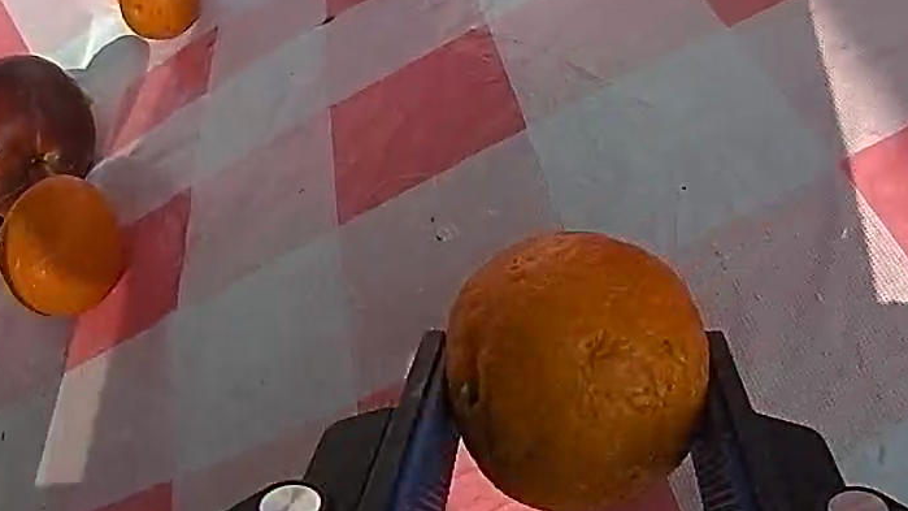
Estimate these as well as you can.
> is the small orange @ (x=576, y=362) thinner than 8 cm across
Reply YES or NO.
YES
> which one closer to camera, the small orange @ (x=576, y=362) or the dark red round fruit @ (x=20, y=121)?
the small orange
